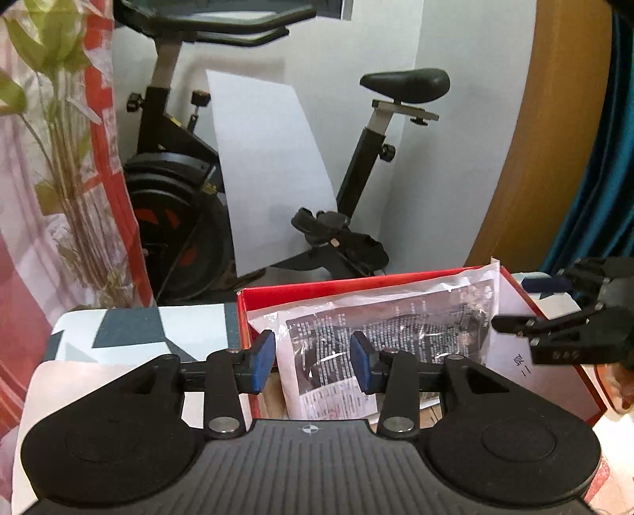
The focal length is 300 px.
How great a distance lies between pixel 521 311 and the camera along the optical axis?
0.27 m

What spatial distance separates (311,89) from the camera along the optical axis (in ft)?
2.89

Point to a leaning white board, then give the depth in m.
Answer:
[269, 167], 0.738 m

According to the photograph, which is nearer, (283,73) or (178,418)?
(178,418)

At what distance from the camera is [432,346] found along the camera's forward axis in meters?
0.26

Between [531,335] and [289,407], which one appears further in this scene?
[289,407]

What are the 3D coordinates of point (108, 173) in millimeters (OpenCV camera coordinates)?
(-425, -197, 497)

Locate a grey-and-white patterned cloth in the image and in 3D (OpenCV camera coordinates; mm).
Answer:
(139, 328), at (-231, 84, 347)

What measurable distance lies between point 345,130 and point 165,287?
83.3 centimetres

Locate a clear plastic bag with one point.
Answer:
(396, 328)

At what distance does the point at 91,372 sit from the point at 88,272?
9.84 inches

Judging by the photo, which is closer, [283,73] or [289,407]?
[289,407]

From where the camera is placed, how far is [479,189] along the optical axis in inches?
27.14

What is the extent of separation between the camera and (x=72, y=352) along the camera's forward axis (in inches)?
11.43

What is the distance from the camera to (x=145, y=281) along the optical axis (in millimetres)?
721

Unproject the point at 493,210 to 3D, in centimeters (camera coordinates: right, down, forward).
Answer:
(46.9, -14.3, 63.8)

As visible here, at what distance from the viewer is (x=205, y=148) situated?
0.69 metres

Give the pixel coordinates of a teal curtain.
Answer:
[602,178]

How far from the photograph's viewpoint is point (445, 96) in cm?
75.9

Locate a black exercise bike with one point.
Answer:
[356, 238]

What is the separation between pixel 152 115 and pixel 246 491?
79.9 cm

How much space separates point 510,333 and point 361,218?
108.5 cm

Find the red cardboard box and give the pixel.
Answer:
(356, 281)
